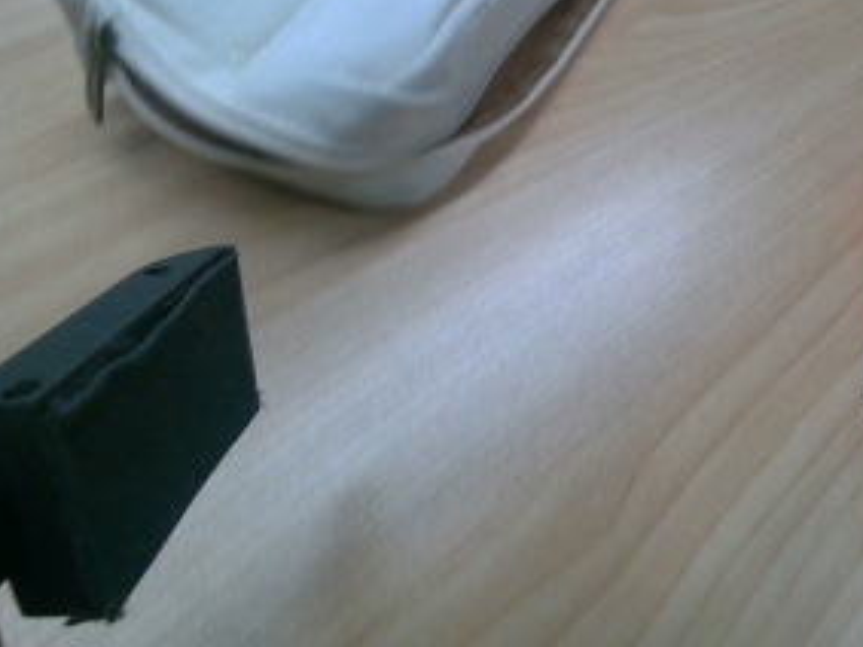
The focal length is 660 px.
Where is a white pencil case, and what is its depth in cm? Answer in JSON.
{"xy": [330, 47], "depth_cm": 15.5}
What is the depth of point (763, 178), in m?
0.207
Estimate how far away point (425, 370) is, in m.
0.166
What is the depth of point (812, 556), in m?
0.156
